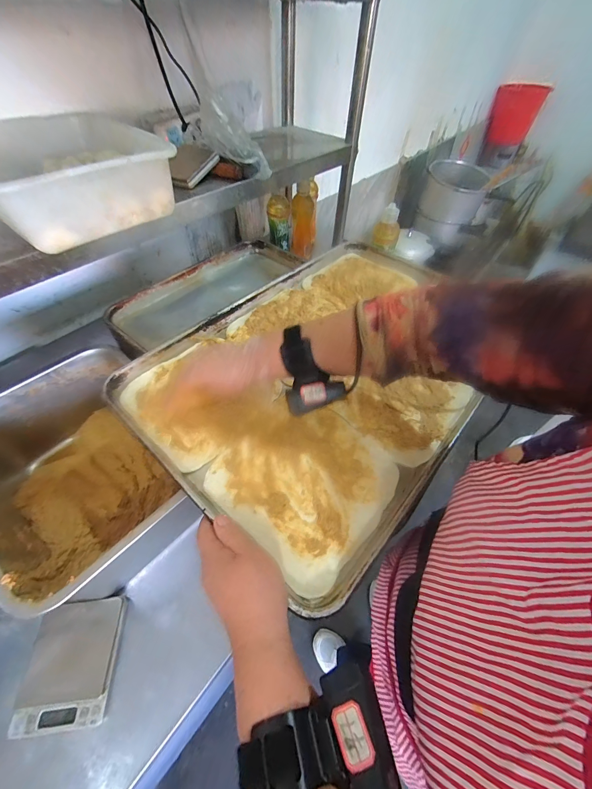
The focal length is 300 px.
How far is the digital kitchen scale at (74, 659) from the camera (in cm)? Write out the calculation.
Edges: (123, 596), (9, 738)
Actual span ≈ 23.1 cm
Span in the image = √((123 - 9)² + (738 - 596)²) = 182 px
Distance from the camera = focal length · actual span / span in the image = 300 · 23.1 / 182 = 38.1 cm
